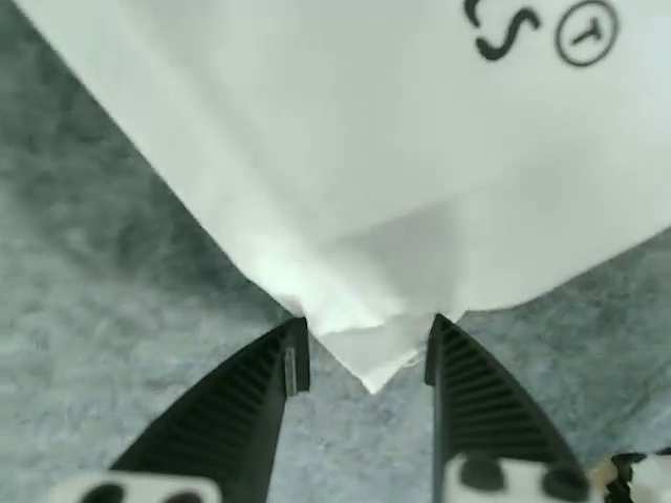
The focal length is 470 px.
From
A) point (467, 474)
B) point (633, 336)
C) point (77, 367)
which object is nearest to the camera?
point (467, 474)

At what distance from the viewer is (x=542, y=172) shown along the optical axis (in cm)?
11.5

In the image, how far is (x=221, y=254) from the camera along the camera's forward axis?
0.111 meters

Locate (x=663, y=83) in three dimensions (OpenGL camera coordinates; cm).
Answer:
(7.6, 3.9, -10.8)

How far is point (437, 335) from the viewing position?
116 millimetres

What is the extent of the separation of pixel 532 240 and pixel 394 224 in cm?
3.9

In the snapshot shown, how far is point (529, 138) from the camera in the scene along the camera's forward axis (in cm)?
11.0

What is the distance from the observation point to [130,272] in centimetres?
11.0

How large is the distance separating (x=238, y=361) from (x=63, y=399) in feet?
0.179

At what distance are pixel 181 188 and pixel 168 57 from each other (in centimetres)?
2.6

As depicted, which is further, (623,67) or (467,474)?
(623,67)

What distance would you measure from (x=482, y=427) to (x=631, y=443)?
5.69 inches

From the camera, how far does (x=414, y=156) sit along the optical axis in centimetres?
10.7

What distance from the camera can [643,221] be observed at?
12.8 centimetres

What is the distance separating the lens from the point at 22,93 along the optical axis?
8.7cm

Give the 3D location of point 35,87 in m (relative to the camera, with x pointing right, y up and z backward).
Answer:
(-0.055, 0.030, -0.087)

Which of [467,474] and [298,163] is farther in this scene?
[298,163]
